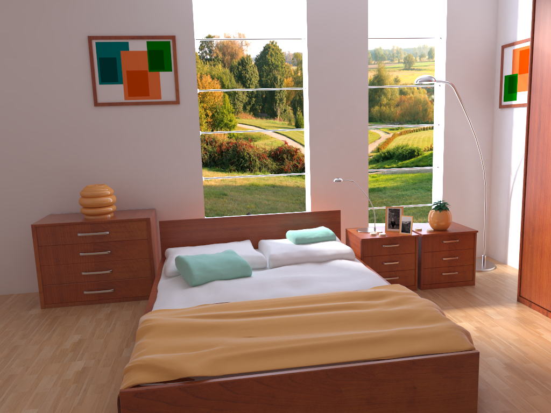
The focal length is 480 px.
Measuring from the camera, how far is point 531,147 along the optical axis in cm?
305

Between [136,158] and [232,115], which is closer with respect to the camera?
[136,158]

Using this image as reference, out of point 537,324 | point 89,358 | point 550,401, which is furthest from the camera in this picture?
point 537,324

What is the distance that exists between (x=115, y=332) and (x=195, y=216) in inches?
47.7

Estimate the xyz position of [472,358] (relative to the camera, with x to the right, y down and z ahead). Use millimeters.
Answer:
(807, 624, 1953)

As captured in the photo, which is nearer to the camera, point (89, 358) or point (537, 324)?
point (89, 358)

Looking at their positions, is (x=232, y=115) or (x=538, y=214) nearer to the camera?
(x=538, y=214)

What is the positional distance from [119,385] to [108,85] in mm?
2278

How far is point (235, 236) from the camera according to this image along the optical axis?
3.73 meters

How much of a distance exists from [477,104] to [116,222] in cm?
314

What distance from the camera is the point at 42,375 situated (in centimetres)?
249

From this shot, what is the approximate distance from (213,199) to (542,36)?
4.01 metres

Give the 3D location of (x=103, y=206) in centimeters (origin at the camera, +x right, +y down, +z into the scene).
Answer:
(-126, 0, 348)

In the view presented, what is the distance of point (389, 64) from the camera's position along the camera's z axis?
5.85 m

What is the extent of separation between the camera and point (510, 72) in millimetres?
3903

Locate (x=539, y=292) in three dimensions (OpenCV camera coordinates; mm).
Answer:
(1692, 550, 3059)

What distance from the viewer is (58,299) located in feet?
11.3

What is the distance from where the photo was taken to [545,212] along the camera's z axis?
296 centimetres

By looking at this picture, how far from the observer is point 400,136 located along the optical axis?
19.6ft

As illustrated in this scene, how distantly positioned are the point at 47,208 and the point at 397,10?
4493 millimetres

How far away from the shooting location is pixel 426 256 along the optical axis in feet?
11.6

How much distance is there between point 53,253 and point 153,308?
1.27 m

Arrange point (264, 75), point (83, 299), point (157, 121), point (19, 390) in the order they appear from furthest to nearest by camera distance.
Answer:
point (264, 75)
point (157, 121)
point (83, 299)
point (19, 390)
